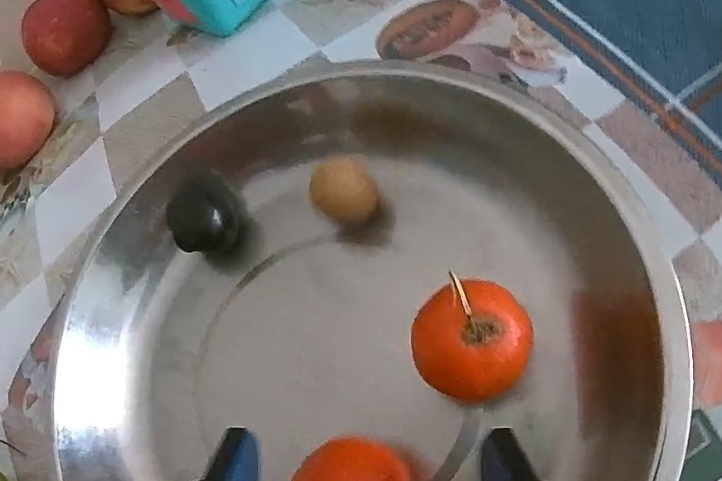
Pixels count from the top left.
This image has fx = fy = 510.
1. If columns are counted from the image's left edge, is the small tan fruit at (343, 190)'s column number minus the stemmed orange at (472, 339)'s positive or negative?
Negative.
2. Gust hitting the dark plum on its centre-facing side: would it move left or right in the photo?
Left.
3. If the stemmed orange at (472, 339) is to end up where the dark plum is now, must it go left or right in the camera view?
Left.
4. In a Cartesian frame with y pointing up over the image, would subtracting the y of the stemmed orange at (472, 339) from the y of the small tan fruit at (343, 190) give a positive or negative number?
Positive.
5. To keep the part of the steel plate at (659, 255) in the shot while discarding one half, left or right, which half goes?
Left.
